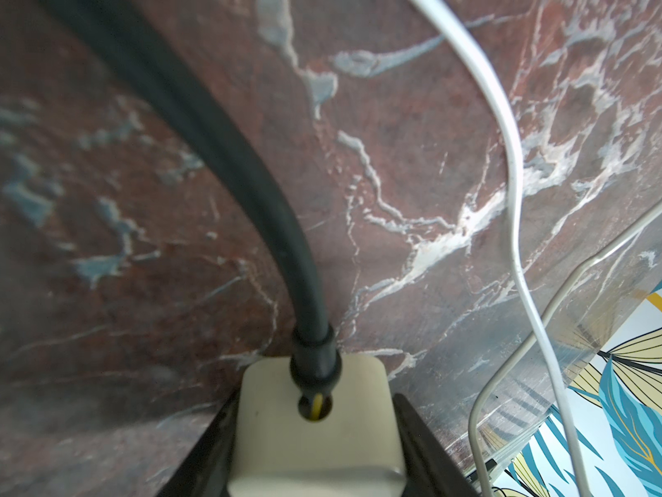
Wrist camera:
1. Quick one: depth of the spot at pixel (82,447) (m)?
0.071
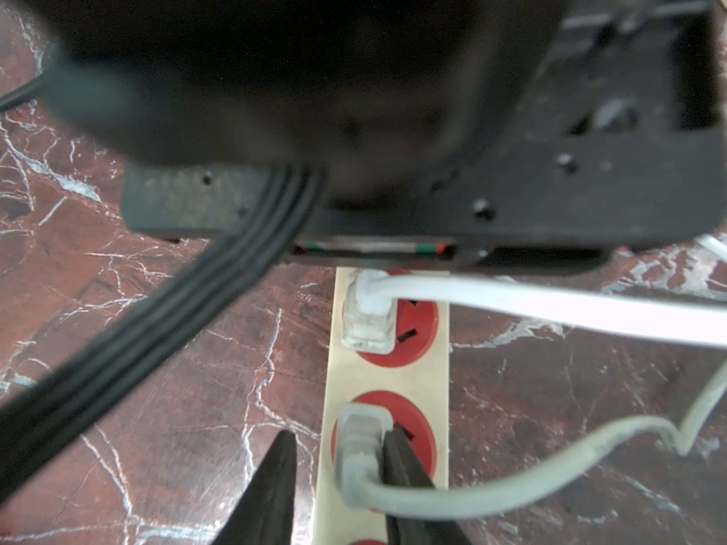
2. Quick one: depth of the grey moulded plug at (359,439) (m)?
0.096
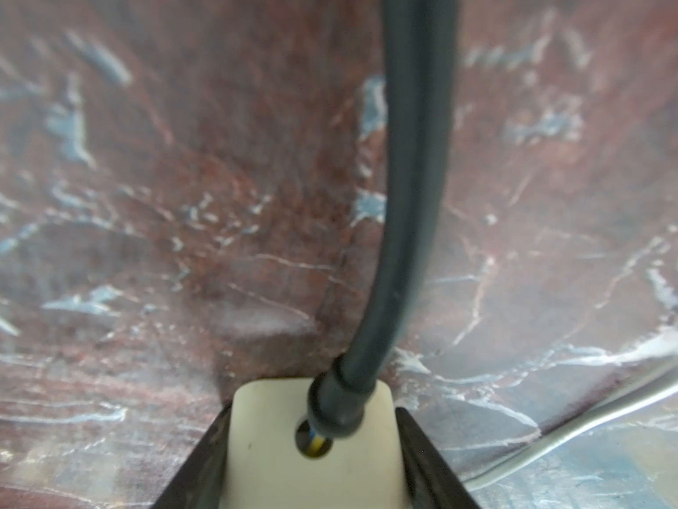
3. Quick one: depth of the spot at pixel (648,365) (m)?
0.099
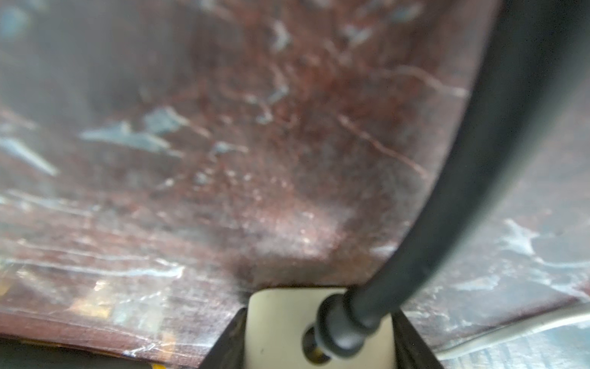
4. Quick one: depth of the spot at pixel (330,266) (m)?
0.070
